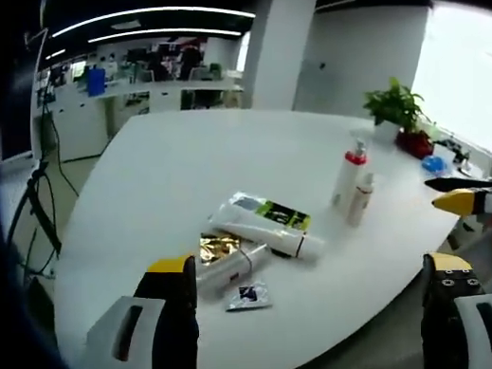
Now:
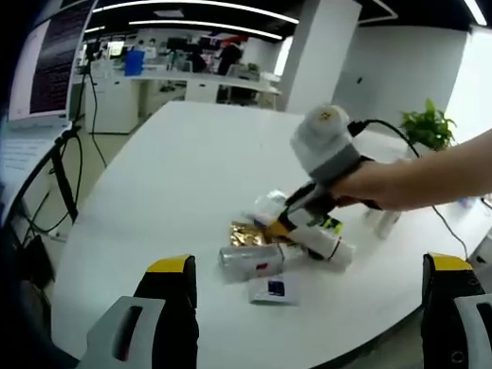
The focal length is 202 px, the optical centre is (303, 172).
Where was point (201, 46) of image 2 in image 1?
[161, 53]
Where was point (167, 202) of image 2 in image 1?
[138, 223]
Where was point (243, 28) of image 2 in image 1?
[201, 30]
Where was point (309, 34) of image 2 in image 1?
[266, 27]
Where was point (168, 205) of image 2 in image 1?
[139, 226]
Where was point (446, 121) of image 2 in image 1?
[413, 96]
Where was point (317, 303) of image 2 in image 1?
[291, 302]
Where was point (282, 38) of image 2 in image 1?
[240, 34]
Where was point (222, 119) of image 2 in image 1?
[185, 128]
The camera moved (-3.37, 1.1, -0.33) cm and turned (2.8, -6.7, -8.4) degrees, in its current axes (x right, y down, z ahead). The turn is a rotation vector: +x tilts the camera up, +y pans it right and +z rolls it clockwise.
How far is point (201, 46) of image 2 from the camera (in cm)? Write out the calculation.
Same point in image 1: (161, 53)
Lens distortion: too large to triangulate
Estimated depth ≈ 358.7 cm
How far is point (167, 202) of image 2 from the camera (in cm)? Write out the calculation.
Same point in image 1: (138, 223)
Lens distortion: too large to triangulate
Estimated depth ≈ 29.5 cm
